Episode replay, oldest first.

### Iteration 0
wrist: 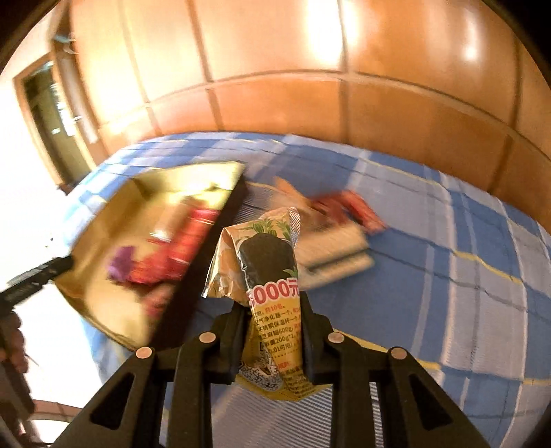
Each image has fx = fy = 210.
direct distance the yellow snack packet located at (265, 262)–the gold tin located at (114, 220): 40 cm
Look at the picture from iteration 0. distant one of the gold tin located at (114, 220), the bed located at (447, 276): the gold tin
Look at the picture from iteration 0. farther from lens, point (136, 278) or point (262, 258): point (136, 278)

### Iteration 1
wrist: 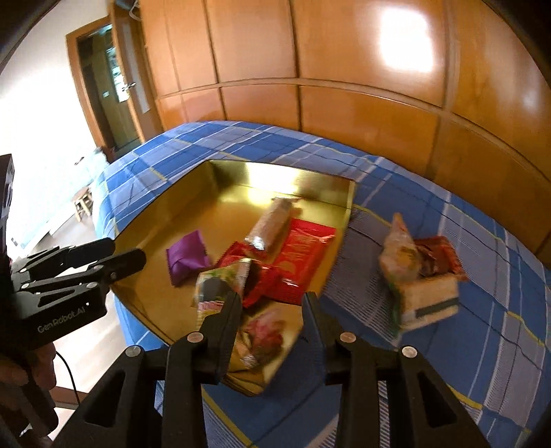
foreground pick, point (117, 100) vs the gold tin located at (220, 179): the gold tin located at (220, 179)
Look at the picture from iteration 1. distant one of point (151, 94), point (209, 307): point (151, 94)
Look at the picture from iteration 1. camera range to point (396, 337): 17 cm
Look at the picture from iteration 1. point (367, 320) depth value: 19 cm
